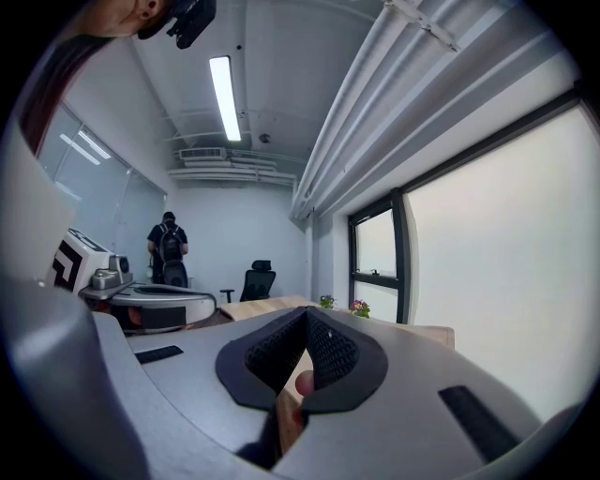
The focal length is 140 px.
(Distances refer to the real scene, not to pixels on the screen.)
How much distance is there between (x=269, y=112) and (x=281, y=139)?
59.6 cm

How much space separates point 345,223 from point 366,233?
0.397 meters

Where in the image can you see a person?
(168, 248)

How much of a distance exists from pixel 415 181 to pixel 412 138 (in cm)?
40.8

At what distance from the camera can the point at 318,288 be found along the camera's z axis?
2.496 m

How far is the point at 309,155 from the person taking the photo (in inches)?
109.18

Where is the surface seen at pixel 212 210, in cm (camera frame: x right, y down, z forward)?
(-200.8, -60.8, 268.2)

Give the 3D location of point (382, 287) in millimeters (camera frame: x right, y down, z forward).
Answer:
(837, 530, 1392)

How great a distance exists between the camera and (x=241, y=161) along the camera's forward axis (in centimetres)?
251.9

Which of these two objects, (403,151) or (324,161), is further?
(324,161)

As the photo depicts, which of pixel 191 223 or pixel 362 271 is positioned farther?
pixel 191 223

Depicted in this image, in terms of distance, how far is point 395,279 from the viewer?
1191 mm

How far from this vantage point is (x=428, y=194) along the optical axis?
91.5cm

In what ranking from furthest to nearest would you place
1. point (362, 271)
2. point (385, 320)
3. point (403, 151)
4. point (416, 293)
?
point (362, 271) → point (385, 320) → point (416, 293) → point (403, 151)

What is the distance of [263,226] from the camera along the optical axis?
2.890 meters

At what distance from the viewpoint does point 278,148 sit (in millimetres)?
2596

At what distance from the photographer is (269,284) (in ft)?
6.771

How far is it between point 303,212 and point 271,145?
1.524 metres
